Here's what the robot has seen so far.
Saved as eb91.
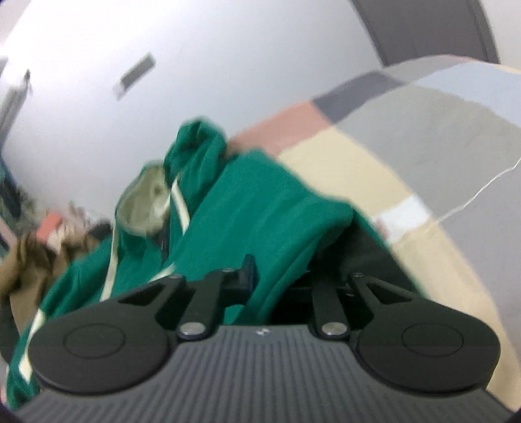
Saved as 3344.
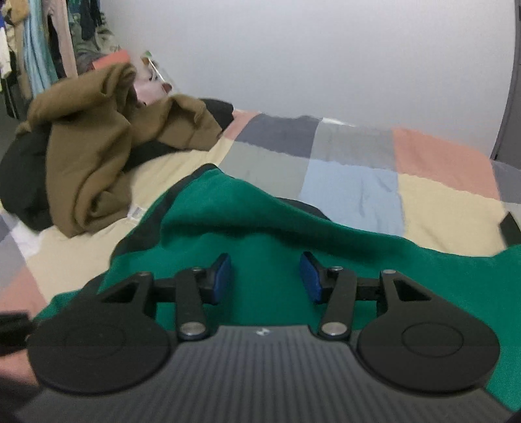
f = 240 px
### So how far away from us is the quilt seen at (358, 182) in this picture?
38 centimeters

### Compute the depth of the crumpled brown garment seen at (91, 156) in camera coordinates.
36 centimeters

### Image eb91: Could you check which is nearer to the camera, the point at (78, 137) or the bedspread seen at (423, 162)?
the bedspread seen at (423, 162)

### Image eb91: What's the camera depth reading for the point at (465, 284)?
10 centimeters

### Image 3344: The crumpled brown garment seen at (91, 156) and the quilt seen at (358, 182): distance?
48 centimeters

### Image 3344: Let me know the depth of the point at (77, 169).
34 centimeters

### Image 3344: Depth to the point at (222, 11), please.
119 centimeters

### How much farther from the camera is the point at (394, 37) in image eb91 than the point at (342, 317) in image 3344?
93 centimeters

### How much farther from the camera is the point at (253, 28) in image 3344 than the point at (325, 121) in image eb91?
87 centimeters

